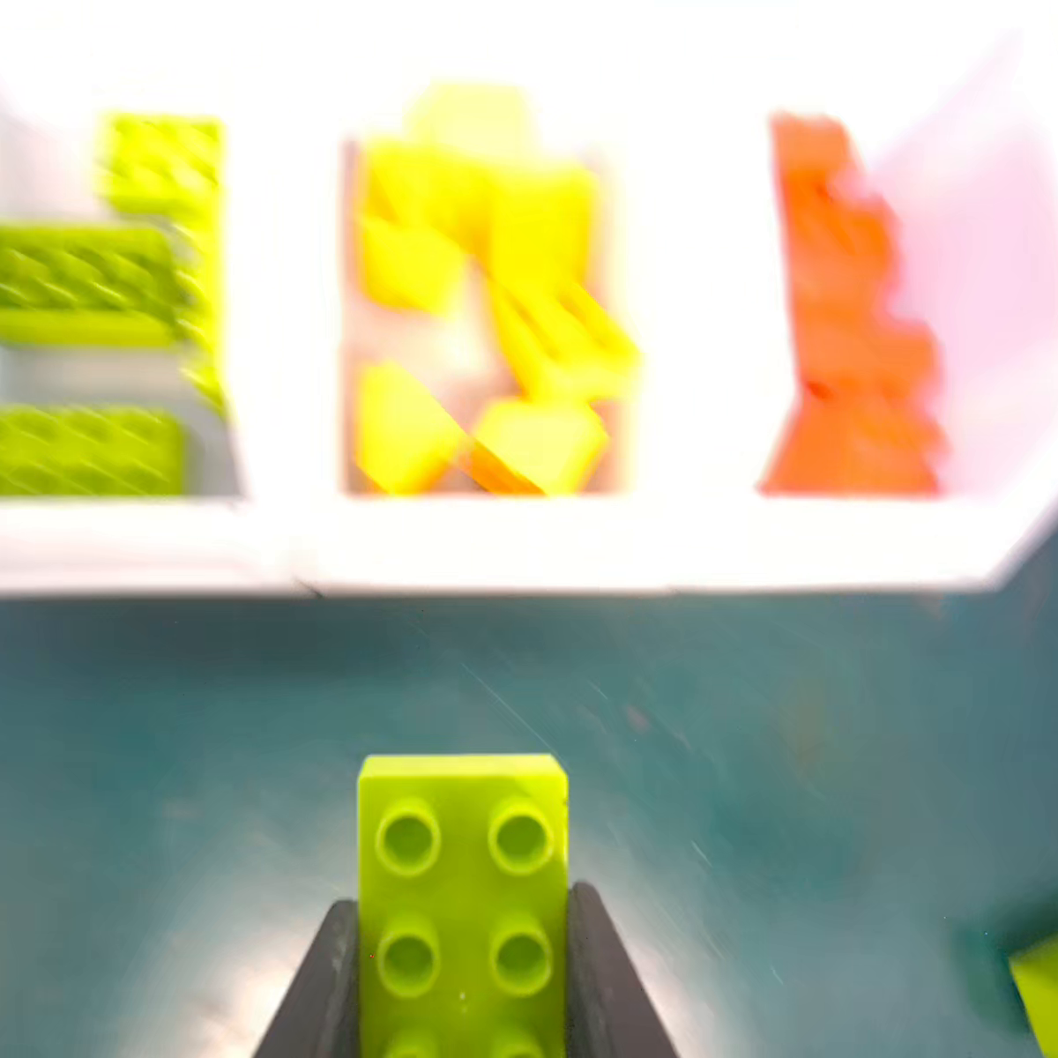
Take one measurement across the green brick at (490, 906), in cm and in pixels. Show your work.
Physical size ≈ 2.9 cm
Endpoints: (359, 906), (565, 906)
Size in pixels = 565 - 359 = 206 px
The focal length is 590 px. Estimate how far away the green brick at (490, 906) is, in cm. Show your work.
Distance = focal length * physical size / size in pixels = 590 * 2.9 / 206 = 8.3 cm
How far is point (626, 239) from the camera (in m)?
0.20
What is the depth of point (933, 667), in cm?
23.9
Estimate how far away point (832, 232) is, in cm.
21.7
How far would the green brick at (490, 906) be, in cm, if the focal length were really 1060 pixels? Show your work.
Distance = focal length * physical size / size in pixels = 1060 * 2.9 / 206 = 14.9 cm
